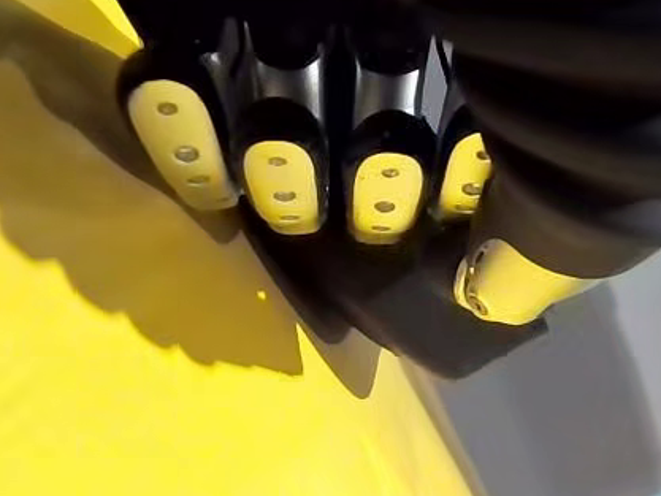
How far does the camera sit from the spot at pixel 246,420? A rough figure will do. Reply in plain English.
The depth of the spot at pixel 246,420 is 3 inches.
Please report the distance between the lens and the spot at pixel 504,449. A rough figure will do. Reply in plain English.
Along the camera's viewing axis, the spot at pixel 504,449 is 29 inches out.
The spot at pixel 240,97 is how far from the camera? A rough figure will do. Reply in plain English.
Along the camera's viewing axis, the spot at pixel 240,97 is 3 inches out.
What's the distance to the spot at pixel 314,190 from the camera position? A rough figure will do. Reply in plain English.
The camera depth at the spot at pixel 314,190 is 3 inches.
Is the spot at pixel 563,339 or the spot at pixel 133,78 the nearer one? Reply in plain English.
The nearer to the camera, of the spot at pixel 563,339 and the spot at pixel 133,78, is the spot at pixel 133,78.
